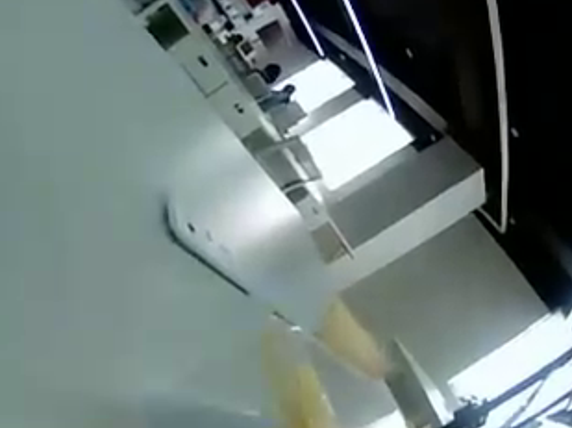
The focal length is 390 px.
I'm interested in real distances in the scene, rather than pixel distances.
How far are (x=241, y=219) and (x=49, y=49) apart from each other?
35.5 cm

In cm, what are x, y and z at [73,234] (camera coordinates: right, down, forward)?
(-12.2, 0.8, 20.1)

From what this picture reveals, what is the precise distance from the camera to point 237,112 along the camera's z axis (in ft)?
8.087

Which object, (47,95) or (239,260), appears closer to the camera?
(47,95)

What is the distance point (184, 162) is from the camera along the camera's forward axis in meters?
0.470

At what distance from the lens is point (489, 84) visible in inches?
137.60

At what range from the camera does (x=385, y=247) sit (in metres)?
4.873

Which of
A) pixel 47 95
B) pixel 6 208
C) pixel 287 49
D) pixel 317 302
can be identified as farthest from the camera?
pixel 287 49

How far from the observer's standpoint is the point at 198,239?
1.172ft

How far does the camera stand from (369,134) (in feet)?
22.486

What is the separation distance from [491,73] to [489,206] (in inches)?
95.72

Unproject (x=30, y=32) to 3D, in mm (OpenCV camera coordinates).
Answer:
(-225, -166, 261)

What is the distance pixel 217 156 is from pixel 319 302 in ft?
1.064

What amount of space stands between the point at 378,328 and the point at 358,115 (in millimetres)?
3930

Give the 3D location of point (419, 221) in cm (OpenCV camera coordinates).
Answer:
(167.4, 6.9, 473.9)

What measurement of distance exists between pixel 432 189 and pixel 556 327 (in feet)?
8.554

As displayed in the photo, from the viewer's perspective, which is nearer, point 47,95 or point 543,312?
point 47,95

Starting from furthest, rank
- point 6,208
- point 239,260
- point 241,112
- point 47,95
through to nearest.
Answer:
point 241,112 > point 239,260 > point 47,95 > point 6,208

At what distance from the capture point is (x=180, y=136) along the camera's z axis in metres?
0.524

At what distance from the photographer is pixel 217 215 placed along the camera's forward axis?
1.548ft

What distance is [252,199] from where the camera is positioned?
72.5 centimetres

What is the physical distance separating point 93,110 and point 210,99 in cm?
214.1

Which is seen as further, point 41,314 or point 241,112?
point 241,112
